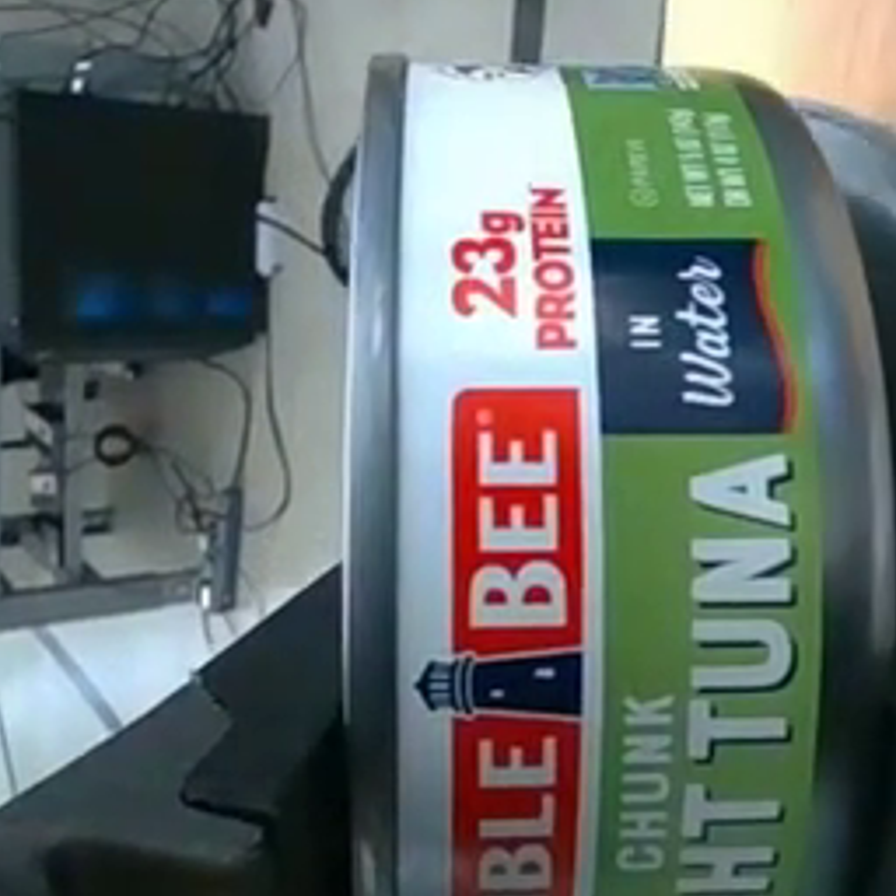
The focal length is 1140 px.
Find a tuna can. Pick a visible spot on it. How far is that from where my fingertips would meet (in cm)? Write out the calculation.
Where the fingertips would meet: at (589, 588), depth ≈ 11.0 cm
Tuna can: at (621, 558), depth ≈ 7.0 cm
Ahead = object depth - fingertip depth = 7.0 - 11.0 = -4.0 cm
Right of the fingertips ≈ -0.2 cm
Down from the fingertips ≈ -0.9 cm
Distance = sqrt(ahead^2 + right^2 + down^2) = sqrt((-4.0)^2 + (-0.2)^2 + (-0.9)^2) = 4.1 cm
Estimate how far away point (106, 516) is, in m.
2.844
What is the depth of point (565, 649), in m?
0.069
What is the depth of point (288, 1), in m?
2.109
